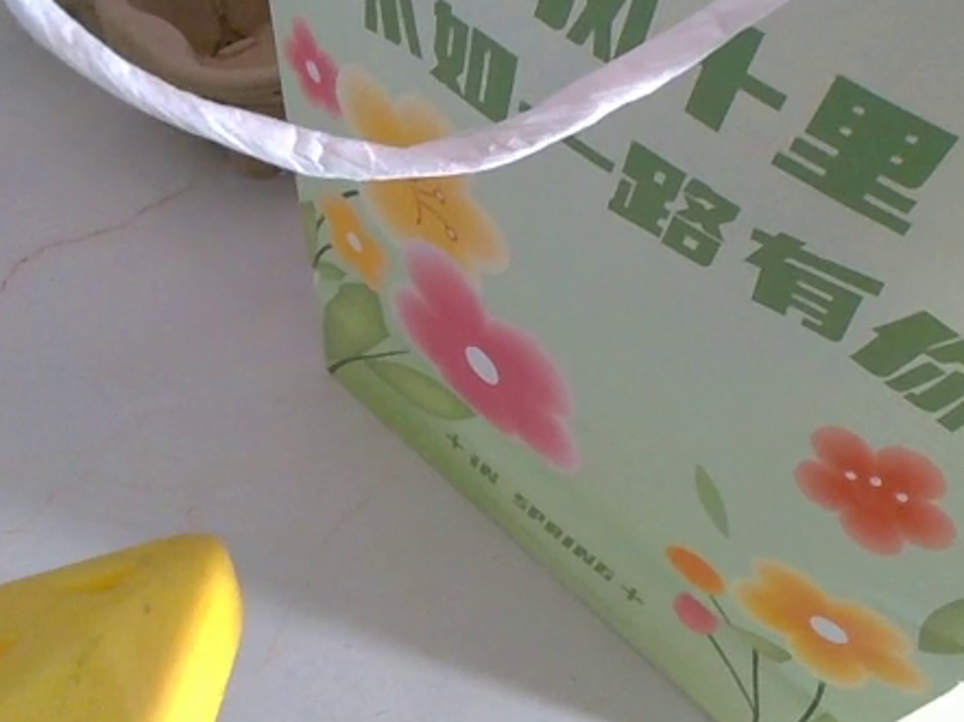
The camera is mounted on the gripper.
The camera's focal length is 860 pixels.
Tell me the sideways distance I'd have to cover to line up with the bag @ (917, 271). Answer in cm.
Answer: Right by 4.1 cm.
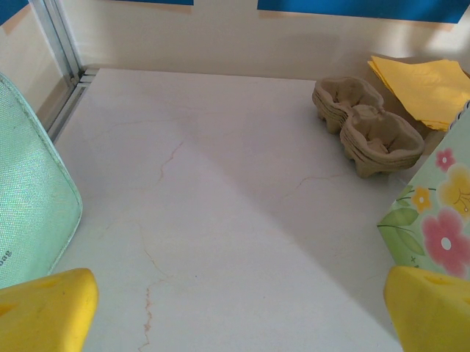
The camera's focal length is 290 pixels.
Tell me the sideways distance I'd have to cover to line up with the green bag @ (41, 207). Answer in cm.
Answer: Left by 19.3 cm.
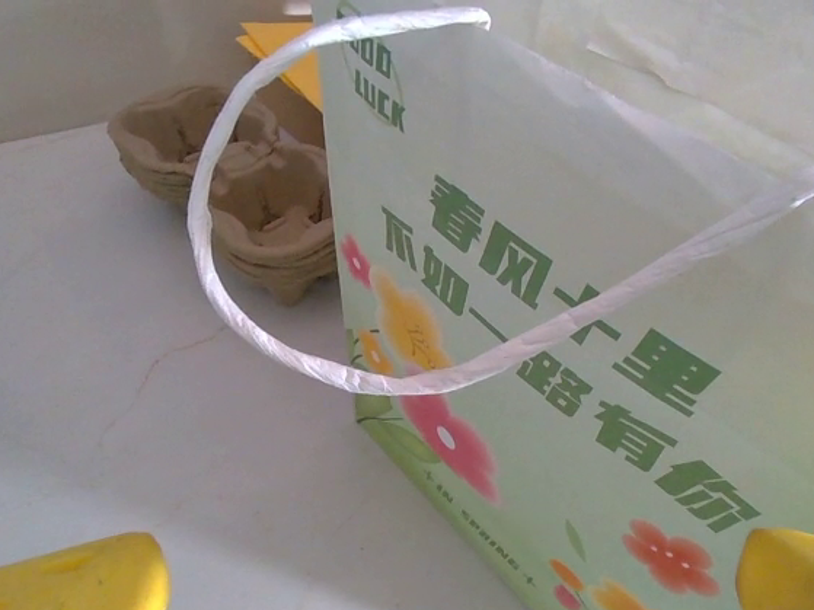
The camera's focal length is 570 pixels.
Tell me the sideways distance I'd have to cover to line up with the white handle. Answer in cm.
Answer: Right by 5.3 cm.
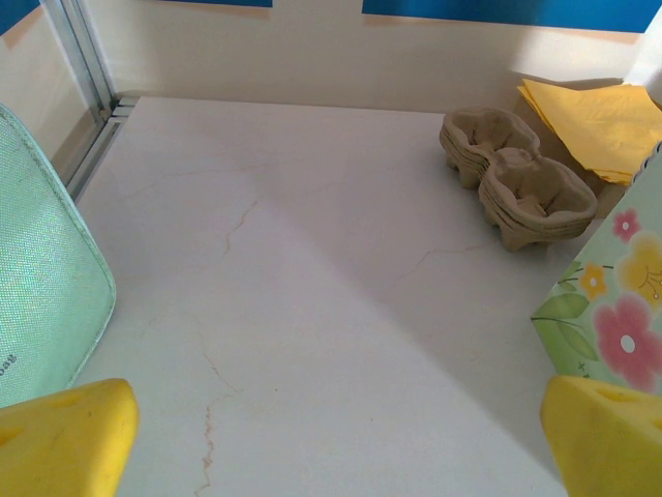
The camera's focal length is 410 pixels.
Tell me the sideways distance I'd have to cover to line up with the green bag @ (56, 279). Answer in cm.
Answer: Left by 19.3 cm.
